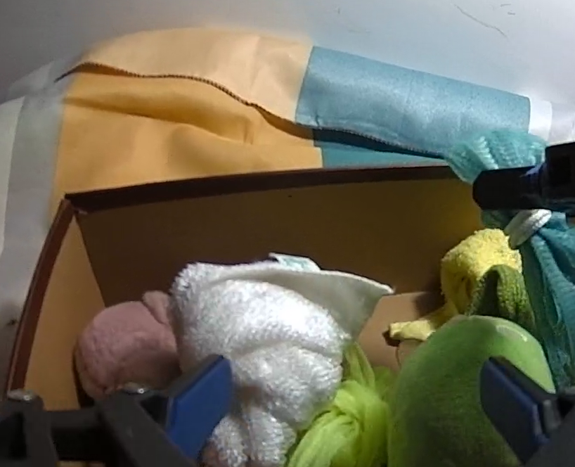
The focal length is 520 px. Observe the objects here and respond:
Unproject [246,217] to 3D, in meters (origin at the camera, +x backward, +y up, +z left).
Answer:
(-0.310, 0.009, 0.024)

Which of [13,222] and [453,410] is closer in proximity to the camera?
[453,410]

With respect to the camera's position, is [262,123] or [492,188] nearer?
[492,188]

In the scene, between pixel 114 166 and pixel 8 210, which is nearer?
pixel 8 210

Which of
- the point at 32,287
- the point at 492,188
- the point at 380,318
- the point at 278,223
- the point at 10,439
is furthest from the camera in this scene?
the point at 380,318

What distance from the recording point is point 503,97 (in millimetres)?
490

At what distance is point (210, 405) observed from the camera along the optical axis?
123 mm

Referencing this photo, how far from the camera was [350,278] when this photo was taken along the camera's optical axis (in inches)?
9.46

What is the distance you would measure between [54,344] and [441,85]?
414 mm

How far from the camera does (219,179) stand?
29.2 centimetres

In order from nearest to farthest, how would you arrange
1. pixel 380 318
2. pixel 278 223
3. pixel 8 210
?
pixel 278 223 → pixel 380 318 → pixel 8 210

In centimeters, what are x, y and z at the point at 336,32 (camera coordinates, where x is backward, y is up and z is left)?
(-49.4, 20.0, -4.4)

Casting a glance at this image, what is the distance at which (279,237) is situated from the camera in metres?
0.32

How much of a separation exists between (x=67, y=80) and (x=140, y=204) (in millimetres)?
202

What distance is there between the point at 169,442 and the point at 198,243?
0.24 meters

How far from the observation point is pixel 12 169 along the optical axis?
386 mm

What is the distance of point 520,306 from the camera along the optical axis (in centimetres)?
26.1

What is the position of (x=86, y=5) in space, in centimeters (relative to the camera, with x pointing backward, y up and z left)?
(-48.0, 23.3, 21.5)

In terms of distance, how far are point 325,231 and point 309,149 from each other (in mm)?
143

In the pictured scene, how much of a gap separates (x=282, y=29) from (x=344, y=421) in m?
0.39

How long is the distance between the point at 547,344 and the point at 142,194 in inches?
8.88

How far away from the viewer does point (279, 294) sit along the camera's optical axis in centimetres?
22.7

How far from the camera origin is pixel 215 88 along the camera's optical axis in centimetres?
45.3
